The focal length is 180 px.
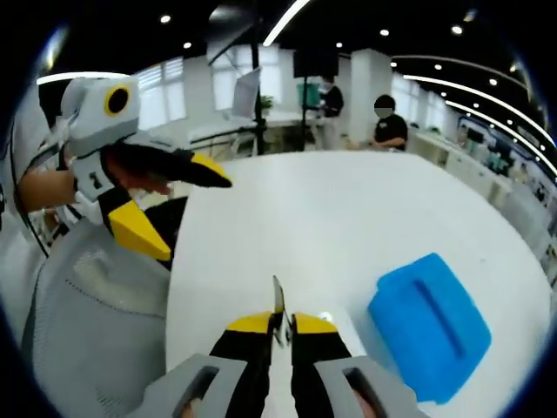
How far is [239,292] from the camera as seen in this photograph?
229 millimetres

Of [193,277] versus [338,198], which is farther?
[338,198]

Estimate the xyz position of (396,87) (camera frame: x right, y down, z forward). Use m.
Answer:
(2.906, -3.390, 3.004)

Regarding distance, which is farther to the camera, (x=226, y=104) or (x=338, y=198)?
(x=226, y=104)

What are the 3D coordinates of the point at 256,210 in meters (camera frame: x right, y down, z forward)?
(-0.051, -0.024, 0.381)

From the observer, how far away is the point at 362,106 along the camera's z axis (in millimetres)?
2893

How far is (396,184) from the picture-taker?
48.6cm

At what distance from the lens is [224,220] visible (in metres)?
0.354

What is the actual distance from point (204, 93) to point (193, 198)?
422.1 centimetres

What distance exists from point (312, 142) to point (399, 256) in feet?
7.154

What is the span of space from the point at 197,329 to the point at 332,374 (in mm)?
198

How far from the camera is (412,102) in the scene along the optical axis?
3.166m

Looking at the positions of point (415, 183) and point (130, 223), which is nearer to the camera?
point (130, 223)

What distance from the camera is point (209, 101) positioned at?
10.837 ft

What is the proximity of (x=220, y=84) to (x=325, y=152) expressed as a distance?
13.199ft

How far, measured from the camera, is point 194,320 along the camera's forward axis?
19.1 centimetres

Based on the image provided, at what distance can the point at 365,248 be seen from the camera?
0.284m
